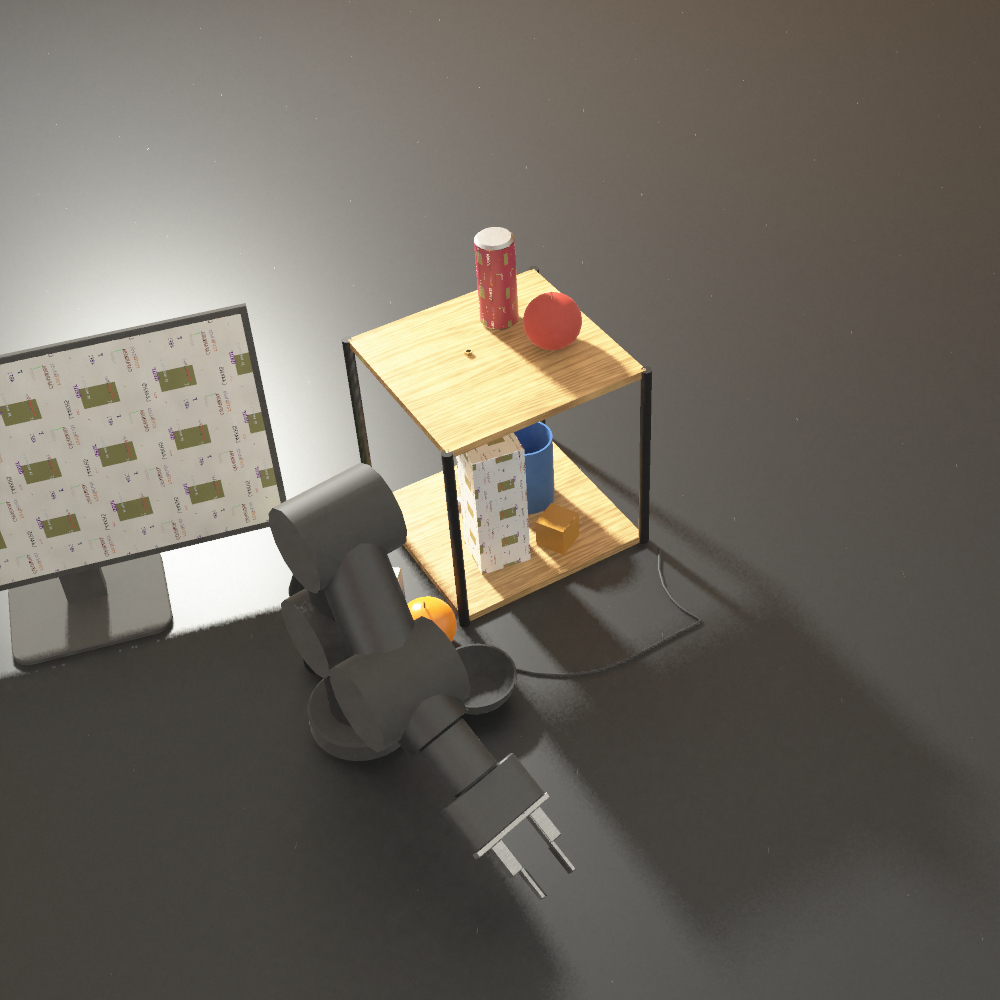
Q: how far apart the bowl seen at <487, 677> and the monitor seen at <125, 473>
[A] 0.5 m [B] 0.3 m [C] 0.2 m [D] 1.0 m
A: [A]
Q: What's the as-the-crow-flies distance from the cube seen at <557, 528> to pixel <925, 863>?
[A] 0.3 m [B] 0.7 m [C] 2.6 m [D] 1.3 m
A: [B]
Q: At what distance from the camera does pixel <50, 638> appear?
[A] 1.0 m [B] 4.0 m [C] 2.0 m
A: [C]
